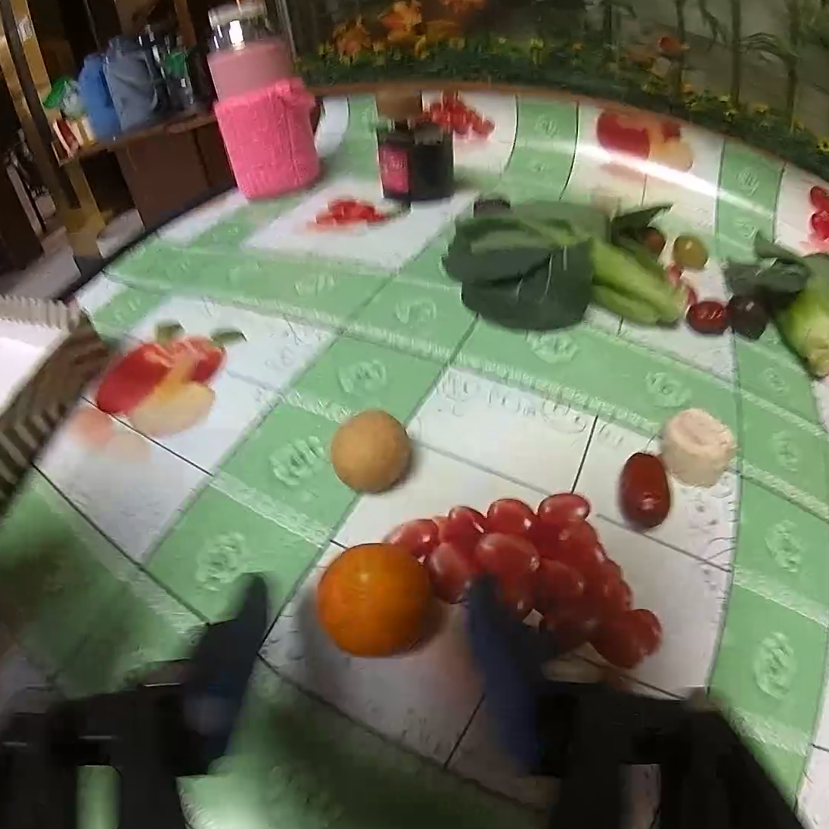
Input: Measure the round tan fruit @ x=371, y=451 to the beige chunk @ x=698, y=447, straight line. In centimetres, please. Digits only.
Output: 11.8
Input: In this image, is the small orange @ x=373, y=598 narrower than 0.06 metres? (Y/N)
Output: Y
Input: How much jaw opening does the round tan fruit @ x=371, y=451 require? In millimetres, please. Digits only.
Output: 28
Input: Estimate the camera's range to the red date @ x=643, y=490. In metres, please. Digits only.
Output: 0.133
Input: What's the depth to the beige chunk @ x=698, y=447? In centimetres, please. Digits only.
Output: 13.6
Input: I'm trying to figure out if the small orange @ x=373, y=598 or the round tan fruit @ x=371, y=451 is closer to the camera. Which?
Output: small orange
